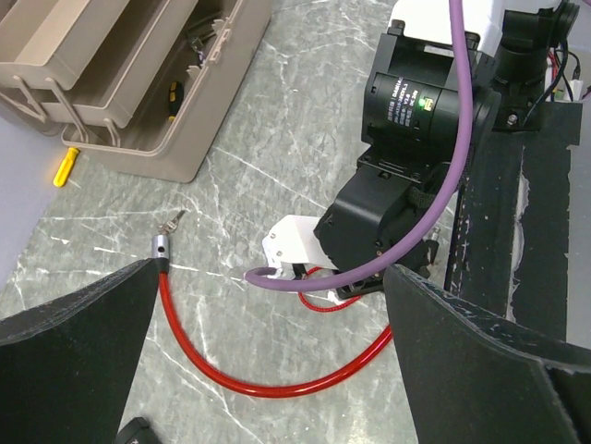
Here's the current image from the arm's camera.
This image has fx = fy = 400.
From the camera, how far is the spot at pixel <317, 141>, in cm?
62
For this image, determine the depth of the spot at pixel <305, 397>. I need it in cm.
46
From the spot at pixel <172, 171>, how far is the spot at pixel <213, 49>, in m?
0.20
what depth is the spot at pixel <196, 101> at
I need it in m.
0.60
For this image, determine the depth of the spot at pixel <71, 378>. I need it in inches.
4
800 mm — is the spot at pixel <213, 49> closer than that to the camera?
yes
